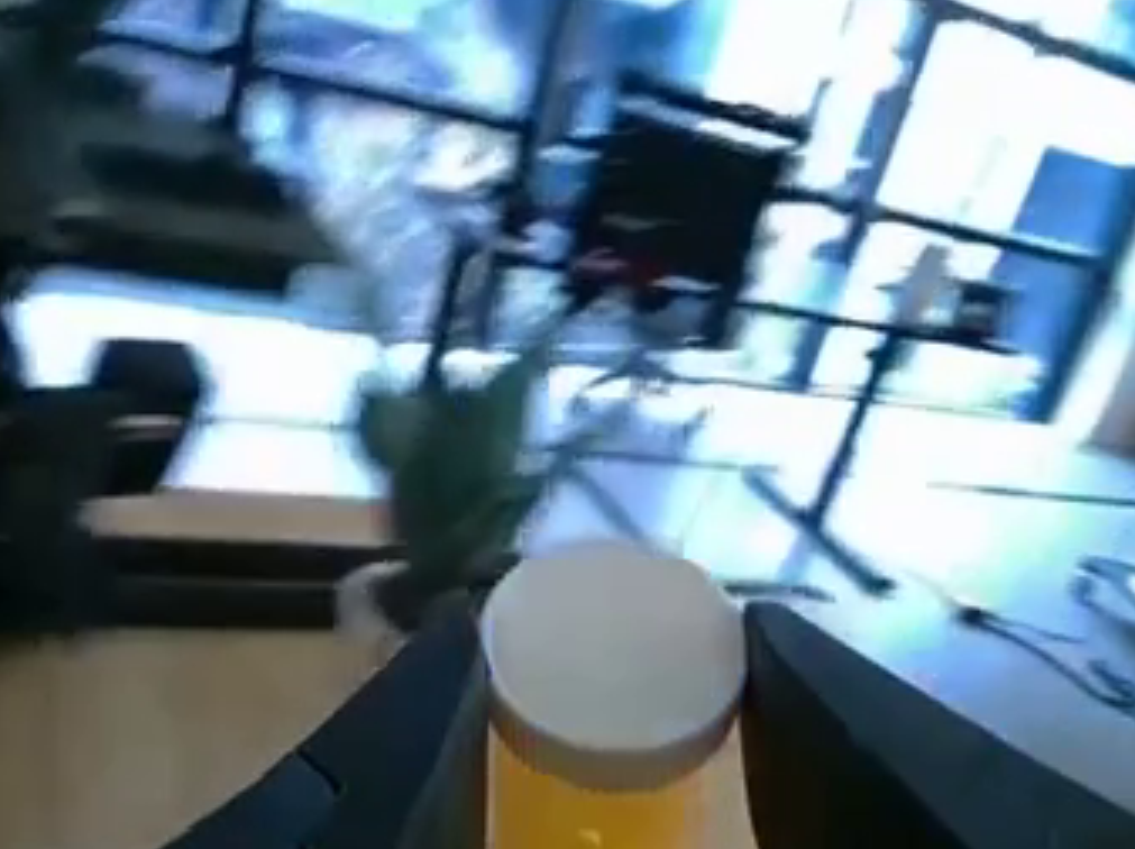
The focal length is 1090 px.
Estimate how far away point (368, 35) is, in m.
3.336
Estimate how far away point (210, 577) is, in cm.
67.5
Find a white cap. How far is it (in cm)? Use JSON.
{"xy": [611, 621], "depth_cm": 10.4}
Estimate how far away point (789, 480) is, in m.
3.590
